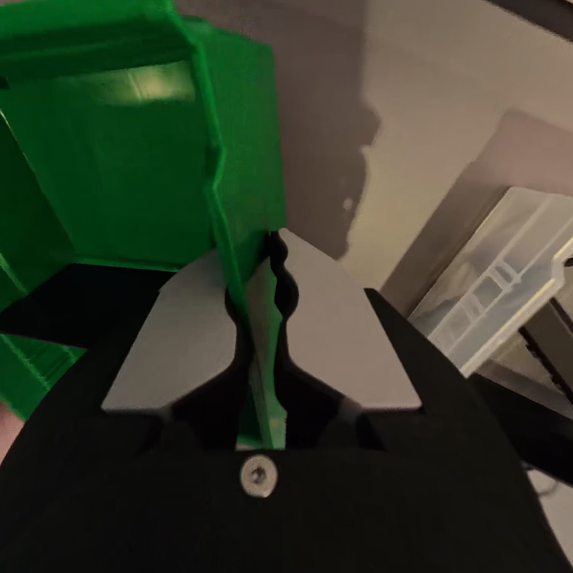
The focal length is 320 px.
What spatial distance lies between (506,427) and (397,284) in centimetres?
11.5

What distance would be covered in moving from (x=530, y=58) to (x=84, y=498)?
0.857 feet

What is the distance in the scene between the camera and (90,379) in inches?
2.72

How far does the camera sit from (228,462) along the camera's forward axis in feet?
0.179

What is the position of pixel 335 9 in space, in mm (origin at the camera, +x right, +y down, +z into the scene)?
(28, -165, 174)

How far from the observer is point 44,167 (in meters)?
0.195

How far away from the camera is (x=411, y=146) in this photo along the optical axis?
8.04 inches

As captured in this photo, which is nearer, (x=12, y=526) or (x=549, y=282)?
(x=12, y=526)

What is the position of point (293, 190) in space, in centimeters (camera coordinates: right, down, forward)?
(0.4, -7.3, 22.9)

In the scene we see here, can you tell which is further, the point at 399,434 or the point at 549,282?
the point at 549,282

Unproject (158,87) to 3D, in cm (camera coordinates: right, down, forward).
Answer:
(-7.1, -11.0, 15.8)

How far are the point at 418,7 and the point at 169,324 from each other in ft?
0.707

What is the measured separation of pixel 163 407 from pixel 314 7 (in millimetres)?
224

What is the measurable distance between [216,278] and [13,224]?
196mm

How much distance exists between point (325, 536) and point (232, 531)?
0.043 ft

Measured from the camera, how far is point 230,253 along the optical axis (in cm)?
9.0

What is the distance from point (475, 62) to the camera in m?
0.178

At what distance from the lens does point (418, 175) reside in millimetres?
212

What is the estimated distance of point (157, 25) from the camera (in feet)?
0.209

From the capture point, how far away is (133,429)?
0.062 meters
